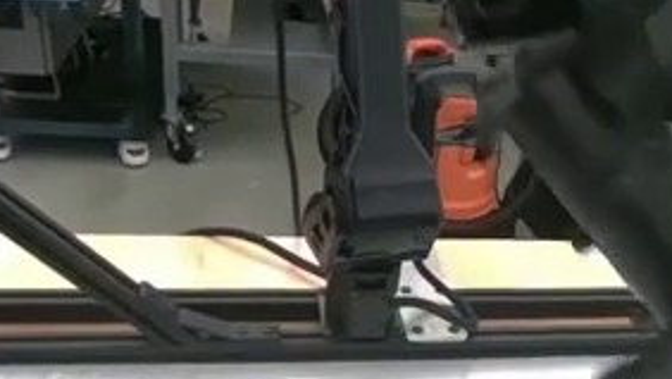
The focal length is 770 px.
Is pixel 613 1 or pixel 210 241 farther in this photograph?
pixel 210 241

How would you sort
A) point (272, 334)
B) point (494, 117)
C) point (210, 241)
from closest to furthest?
point (494, 117) → point (272, 334) → point (210, 241)

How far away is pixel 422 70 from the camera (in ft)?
6.737

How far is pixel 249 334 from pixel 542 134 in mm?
345

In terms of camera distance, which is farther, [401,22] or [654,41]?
[401,22]

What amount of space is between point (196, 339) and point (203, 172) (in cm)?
211.3

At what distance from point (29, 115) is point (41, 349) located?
2.220m

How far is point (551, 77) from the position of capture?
288 millimetres

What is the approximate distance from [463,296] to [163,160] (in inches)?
85.38

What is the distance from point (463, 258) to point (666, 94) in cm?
48.3

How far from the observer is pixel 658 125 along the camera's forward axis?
269 mm

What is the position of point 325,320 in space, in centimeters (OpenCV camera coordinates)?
(-0.7, 10.3, 59.8)

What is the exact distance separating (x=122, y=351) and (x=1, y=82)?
232.2 cm

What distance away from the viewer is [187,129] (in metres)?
2.701

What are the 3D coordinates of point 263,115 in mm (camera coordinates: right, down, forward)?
(-277, -283, 3126)

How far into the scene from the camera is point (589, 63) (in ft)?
0.894

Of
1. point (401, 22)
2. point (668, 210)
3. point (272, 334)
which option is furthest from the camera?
point (272, 334)

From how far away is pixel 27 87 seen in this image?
2.683 meters

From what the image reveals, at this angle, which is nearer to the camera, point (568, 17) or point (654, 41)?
point (654, 41)

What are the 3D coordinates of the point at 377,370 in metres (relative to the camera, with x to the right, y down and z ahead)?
(0.033, 0.140, 0.584)

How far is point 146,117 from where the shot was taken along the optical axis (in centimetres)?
272.9

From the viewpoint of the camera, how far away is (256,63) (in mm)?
2761

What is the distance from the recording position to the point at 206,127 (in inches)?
116.79
